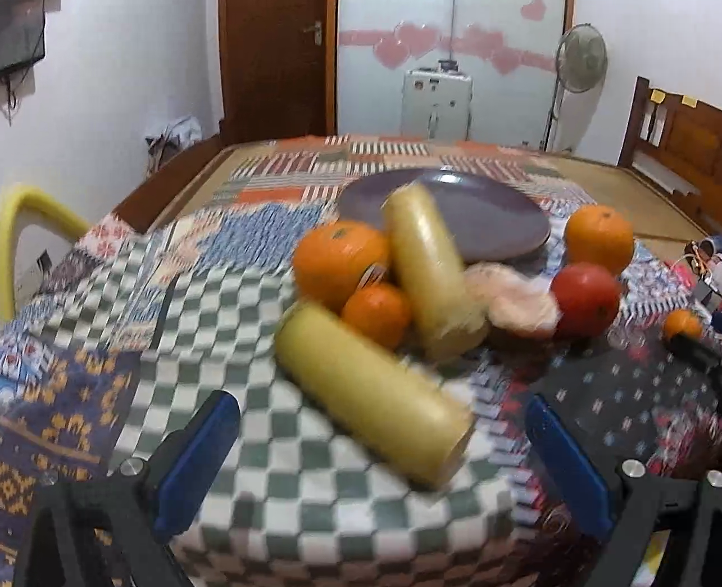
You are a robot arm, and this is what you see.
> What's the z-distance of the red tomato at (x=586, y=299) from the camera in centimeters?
17.0 centimetres
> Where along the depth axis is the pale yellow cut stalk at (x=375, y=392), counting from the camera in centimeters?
13.5 centimetres
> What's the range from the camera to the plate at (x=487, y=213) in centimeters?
31.4 centimetres
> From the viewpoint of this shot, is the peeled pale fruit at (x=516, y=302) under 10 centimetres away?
No
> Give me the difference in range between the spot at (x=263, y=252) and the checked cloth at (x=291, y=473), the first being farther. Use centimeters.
15.2 centimetres
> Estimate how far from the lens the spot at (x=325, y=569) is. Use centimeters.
10.7 centimetres
